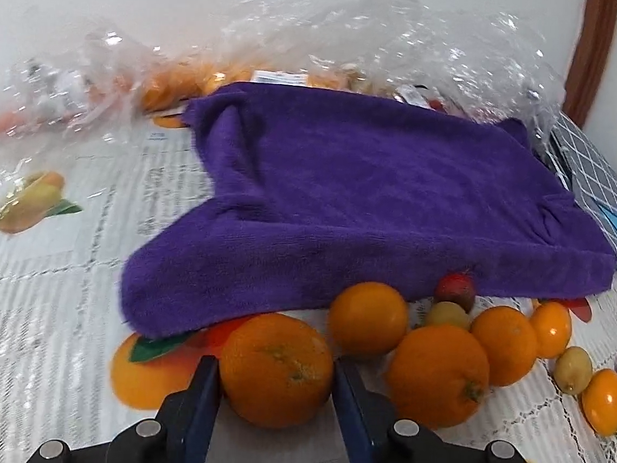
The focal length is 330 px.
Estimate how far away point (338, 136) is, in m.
0.278
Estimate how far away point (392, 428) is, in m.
0.074
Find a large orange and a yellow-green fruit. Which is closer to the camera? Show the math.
Large orange: at (276, 362), depth ≈ 10.3 cm
Yellow-green fruit: at (445, 314), depth ≈ 14.0 cm
Compare the depths: 10.3 < 14.0
Closer to the camera: large orange
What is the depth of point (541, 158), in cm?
32.4
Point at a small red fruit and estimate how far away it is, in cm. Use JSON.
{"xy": [457, 287], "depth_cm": 15.0}
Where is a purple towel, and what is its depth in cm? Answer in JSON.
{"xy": [336, 191], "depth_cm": 21.7}
